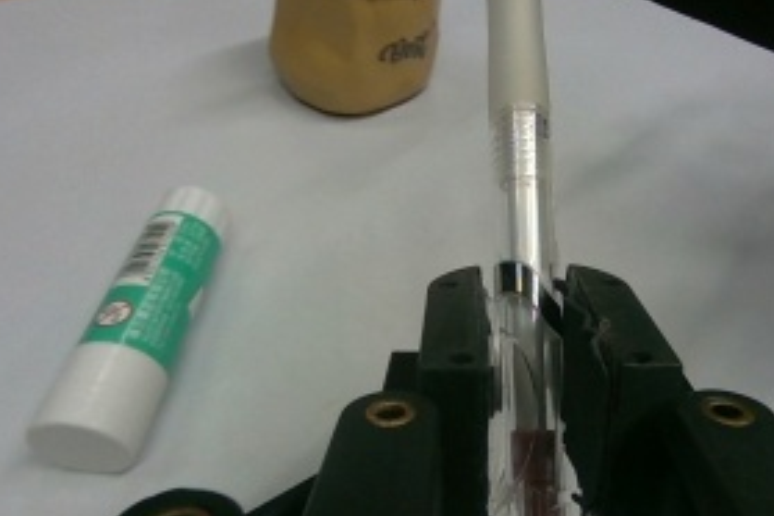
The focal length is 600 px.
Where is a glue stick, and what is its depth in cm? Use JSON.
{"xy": [87, 431], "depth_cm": 14.6}
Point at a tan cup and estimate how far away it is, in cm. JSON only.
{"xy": [353, 31], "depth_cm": 26.3}
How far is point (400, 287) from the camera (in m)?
0.223
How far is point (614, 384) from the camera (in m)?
0.072
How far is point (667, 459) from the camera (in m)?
0.071
